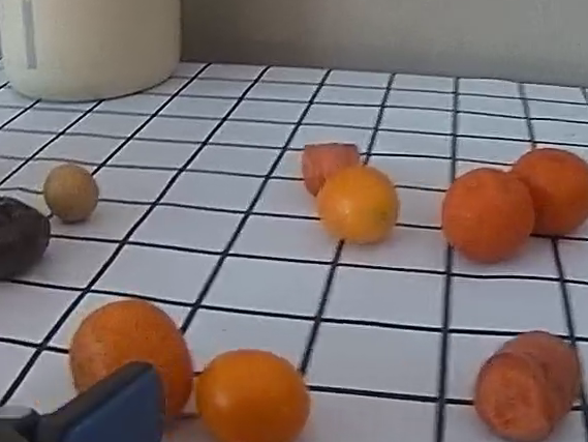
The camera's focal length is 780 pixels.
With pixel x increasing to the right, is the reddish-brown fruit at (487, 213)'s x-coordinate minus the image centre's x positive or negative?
positive

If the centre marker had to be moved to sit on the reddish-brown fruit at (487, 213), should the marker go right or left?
right

